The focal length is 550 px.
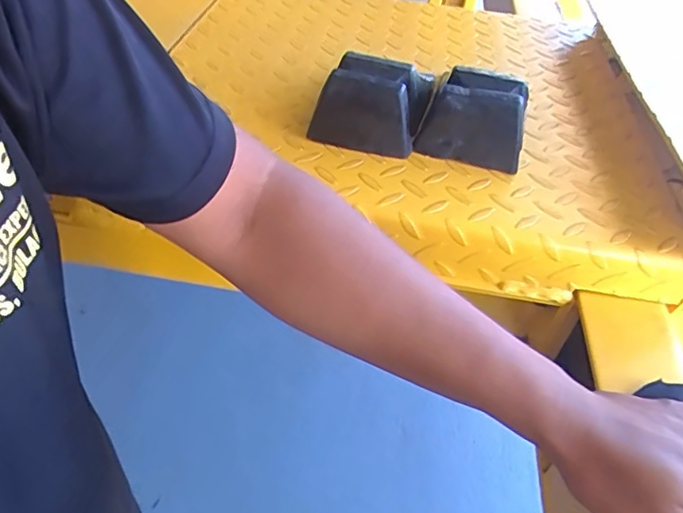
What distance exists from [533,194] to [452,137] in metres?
0.085

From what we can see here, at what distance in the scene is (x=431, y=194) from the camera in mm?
456

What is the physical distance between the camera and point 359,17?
0.731 metres

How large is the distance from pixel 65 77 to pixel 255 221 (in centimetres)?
13.2

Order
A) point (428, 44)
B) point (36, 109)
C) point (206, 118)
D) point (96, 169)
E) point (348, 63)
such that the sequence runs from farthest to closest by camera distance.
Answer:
point (428, 44)
point (348, 63)
point (206, 118)
point (96, 169)
point (36, 109)

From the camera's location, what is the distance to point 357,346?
35.8cm

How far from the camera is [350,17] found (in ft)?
2.370

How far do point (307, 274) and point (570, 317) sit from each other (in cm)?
25.5

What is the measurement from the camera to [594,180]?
49.1 centimetres

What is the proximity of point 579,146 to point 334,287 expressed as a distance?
0.335 meters

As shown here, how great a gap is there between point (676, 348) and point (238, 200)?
1.209 ft

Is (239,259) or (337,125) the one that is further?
(337,125)

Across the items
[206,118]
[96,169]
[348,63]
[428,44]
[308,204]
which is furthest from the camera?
[428,44]

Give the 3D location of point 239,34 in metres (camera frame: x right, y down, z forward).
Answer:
(-0.123, -0.267, 0.660)

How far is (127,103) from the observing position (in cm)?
26.1

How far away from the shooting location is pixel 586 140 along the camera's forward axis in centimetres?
54.4

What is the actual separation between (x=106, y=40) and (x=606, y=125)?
492 mm

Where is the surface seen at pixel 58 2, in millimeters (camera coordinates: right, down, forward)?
(-121, -108, 233)

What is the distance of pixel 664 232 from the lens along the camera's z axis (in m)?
0.440

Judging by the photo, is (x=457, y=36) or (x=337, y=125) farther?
(x=457, y=36)

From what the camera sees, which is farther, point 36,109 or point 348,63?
point 348,63

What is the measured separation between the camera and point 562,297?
457 mm

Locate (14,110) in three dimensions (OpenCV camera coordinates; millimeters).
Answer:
(-136, -61, 228)
